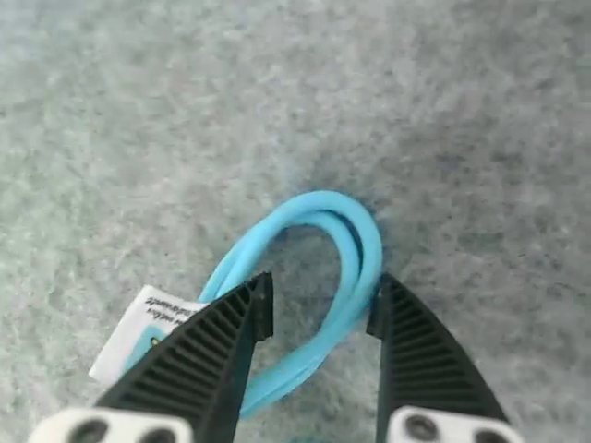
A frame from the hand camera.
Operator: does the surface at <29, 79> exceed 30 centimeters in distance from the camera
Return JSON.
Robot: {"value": false}
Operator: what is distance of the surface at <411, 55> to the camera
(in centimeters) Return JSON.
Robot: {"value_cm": 12.4}
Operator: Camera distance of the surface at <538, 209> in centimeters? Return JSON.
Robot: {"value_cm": 11.3}
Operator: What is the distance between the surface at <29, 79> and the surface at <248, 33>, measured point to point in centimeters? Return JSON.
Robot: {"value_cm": 9.8}
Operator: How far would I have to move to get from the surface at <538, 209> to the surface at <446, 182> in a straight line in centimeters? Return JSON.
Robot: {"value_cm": 2.5}
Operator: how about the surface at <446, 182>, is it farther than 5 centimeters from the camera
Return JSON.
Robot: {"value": true}
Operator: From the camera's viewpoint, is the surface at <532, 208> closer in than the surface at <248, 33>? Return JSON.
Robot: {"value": true}
